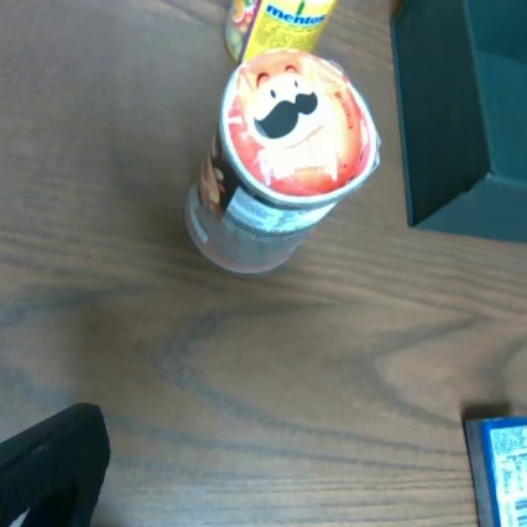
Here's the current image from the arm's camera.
Prompt: How far do I need to slide sideways to line up with the can located at x=293, y=158, in centimeters? Answer in a sentence.
Response: The lateral offset of the can located at x=293, y=158 from the gripper fingertips is 1 centimetre to the left.

Prompt: In gripper-forward terms, how far away is the can located at x=293, y=158 from the tips, in centimeters? Answer in a sentence.
Response: Along the tool axis, the can located at x=293, y=158 sits beyond the tool tip by 13 centimetres.

